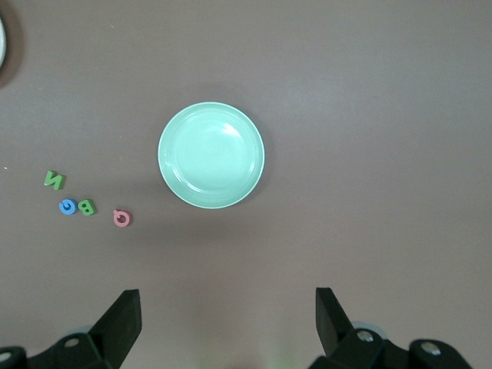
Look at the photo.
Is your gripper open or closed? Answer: My gripper is open, with a wide gap between its two fingers.
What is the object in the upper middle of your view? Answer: It is a round mint-green plate.
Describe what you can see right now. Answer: I see a mint-green plate and four small colourful letter-shaped pieces on a plain grey-brown surface, with the edge of a pale object at the upper left and my two black gripper fingers at the bottom.
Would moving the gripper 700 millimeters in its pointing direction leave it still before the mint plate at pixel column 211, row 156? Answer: Nope.
